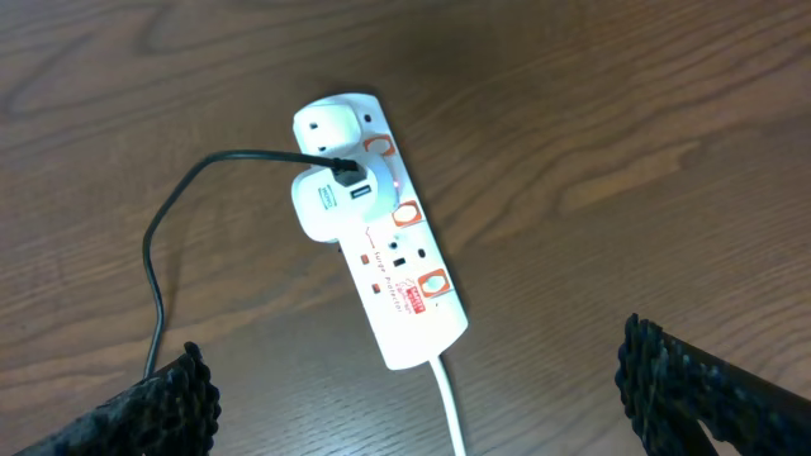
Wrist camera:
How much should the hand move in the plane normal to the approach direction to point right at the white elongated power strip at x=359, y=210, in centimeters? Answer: Go 2.9 centimeters left and 3.2 centimeters down.
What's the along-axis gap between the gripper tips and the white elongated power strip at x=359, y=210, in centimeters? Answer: Around 17.8 centimeters to go.
